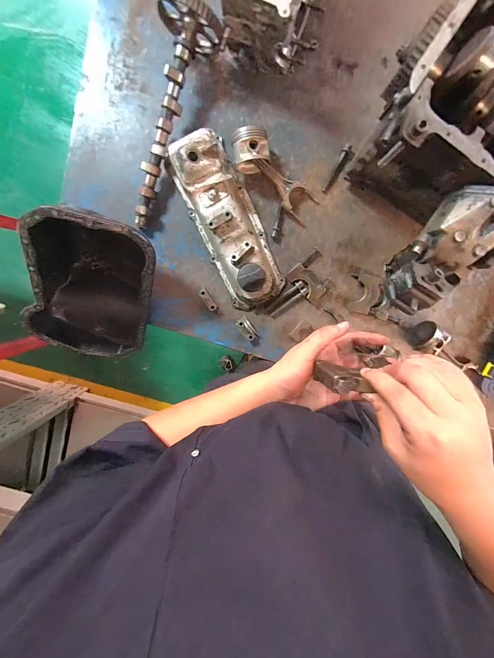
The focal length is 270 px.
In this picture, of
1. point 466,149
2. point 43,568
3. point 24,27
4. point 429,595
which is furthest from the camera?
point 24,27

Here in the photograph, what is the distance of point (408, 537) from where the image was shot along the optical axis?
0.270 meters

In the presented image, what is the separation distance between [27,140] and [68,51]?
0.450m

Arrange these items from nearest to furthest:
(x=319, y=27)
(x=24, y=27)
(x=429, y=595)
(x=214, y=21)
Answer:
1. (x=429, y=595)
2. (x=214, y=21)
3. (x=319, y=27)
4. (x=24, y=27)

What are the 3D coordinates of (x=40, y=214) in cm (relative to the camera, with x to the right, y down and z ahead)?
(-34.3, -19.0, 45.5)

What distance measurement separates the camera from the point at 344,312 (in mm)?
695

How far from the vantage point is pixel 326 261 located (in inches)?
26.80

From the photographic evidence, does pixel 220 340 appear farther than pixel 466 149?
Yes

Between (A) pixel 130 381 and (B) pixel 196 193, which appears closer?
(B) pixel 196 193

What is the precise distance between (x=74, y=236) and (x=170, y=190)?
0.840ft

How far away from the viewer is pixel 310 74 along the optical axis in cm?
61.2

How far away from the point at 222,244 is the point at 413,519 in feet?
1.893

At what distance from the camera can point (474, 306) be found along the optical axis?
0.696m

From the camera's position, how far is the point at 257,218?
65.7cm

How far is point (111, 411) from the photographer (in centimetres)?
159.5

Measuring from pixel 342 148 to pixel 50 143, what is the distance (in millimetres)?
1477

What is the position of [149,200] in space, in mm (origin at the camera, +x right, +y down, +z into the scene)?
(-226, -300, 640)

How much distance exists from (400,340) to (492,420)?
30.8 centimetres

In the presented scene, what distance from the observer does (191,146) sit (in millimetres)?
587

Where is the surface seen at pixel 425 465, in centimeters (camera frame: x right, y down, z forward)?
(15.7, 12.0, 24.2)

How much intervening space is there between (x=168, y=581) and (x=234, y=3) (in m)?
0.785

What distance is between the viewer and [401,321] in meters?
0.698
